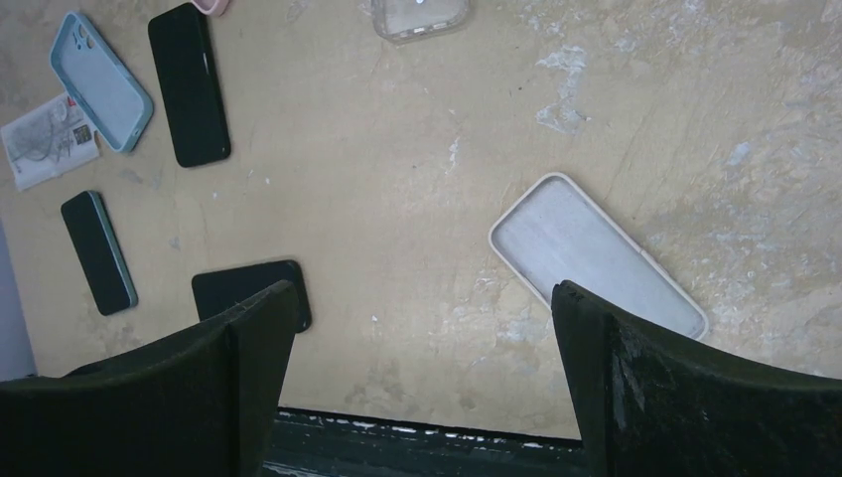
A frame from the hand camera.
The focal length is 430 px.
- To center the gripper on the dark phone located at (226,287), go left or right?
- left
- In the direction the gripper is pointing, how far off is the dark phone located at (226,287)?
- 16.1cm
